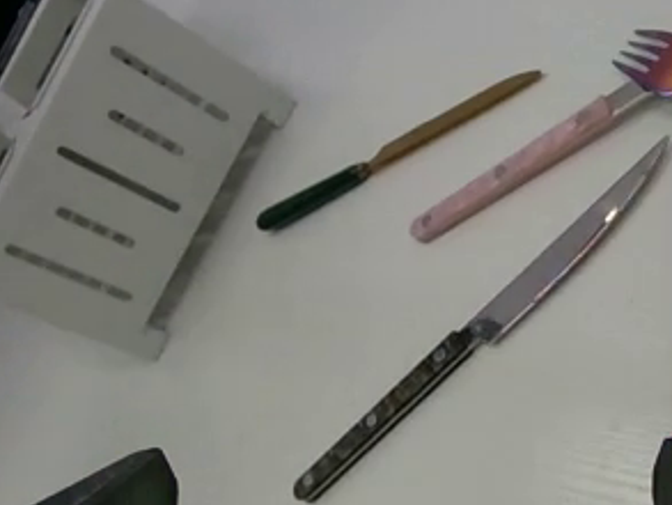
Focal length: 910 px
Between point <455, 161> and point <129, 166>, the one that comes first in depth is point <455, 161>.
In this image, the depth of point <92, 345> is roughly 0.660 m.
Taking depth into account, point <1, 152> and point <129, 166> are 0.100 m apart.
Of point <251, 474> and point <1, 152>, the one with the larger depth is point <1, 152>.
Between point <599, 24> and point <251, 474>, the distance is 0.279 m.
